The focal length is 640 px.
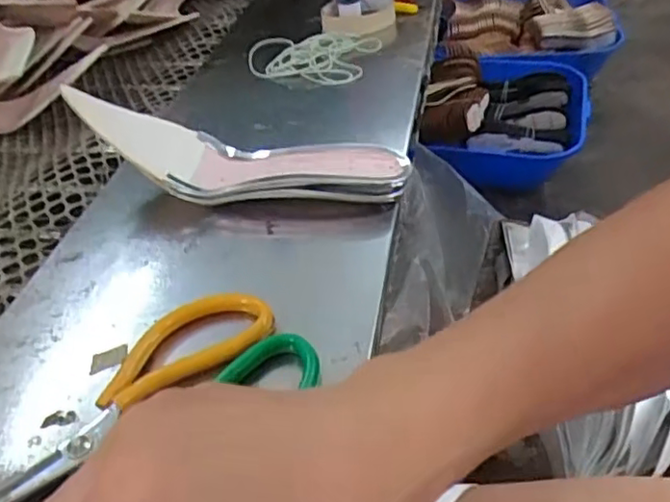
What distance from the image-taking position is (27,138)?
2.028 ft

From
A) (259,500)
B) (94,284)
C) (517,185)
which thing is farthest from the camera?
(517,185)

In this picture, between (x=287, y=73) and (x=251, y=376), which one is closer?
(x=251, y=376)

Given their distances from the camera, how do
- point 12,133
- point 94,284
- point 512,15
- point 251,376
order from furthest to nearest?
point 512,15
point 12,133
point 94,284
point 251,376

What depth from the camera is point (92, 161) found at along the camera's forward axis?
0.53 metres

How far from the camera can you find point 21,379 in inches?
13.93

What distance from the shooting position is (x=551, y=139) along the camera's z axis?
1601 millimetres

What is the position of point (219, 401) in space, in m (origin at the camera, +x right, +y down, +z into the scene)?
(-0.036, 0.046, 0.195)

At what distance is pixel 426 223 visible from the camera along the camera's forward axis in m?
1.24

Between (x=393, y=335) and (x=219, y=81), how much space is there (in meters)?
0.57

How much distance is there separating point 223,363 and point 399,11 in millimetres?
520

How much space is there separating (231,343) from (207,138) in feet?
0.67

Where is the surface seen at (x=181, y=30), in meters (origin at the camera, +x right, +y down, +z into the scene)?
(-0.178, -0.256, 0.737)

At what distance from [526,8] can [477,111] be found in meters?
0.69

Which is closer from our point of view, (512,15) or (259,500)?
(259,500)

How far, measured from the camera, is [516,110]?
1680 mm

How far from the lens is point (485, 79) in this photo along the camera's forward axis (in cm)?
177.2

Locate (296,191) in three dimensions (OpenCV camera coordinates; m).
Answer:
(-0.026, -0.041, 0.441)

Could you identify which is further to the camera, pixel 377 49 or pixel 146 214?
pixel 377 49

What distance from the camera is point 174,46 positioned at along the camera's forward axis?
2.396 ft

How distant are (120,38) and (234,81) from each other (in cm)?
21.2

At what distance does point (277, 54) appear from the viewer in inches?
25.59
